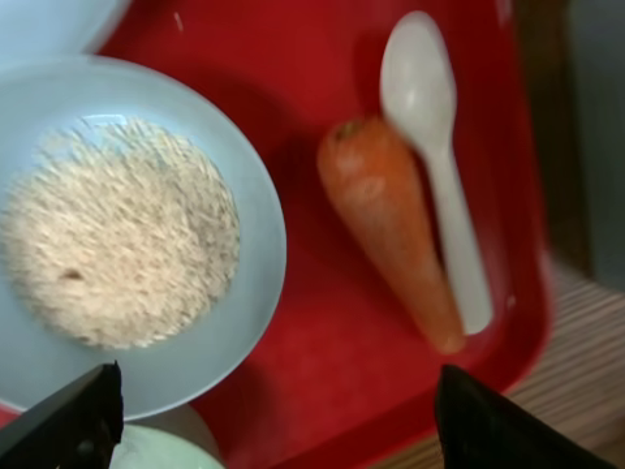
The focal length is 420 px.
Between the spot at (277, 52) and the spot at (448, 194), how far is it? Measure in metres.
Roughly 0.099 metres

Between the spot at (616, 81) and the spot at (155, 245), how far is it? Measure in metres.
Roughly 0.217 metres

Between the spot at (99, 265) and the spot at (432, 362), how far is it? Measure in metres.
Roughly 0.180 metres

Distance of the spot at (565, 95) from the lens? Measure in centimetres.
Roughly 22.0 centimetres

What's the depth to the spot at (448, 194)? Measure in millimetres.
Roughly 201 millimetres

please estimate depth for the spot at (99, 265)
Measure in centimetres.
Roughly 16.9 centimetres

